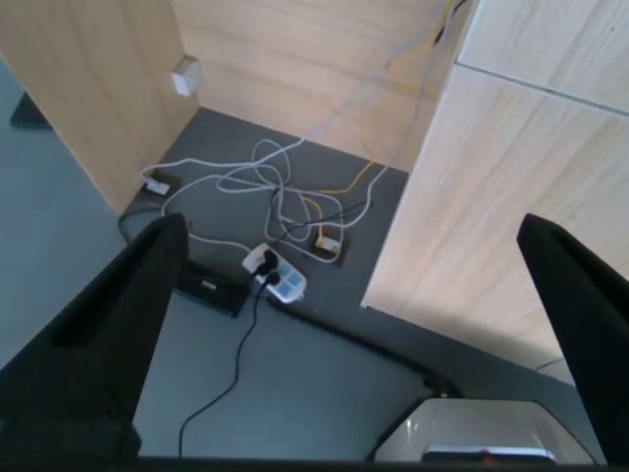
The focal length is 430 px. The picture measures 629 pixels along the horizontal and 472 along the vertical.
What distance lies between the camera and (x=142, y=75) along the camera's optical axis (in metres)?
1.04

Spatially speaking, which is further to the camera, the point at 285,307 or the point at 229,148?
the point at 229,148

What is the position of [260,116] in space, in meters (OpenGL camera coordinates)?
(-0.153, 0.344, -1.258)

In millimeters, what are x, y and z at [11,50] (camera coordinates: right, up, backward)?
(-507, 311, -747)

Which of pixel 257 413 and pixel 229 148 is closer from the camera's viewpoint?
pixel 257 413

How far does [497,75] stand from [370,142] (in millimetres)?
758

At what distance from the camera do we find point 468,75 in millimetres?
442

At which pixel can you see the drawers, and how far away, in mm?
[587,171], 486 mm

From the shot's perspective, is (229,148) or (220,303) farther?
(229,148)

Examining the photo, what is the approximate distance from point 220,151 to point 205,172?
0.08 meters

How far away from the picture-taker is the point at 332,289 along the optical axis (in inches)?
42.43

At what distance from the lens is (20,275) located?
1.06 metres

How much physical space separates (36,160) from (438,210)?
1113 mm

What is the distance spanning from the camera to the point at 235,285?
41.26 inches

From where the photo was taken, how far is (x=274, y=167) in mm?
1219

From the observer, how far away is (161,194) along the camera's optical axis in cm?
116.5

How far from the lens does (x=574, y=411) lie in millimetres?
969

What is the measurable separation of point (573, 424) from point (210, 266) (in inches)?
35.92

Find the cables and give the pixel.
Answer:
[279, 210]
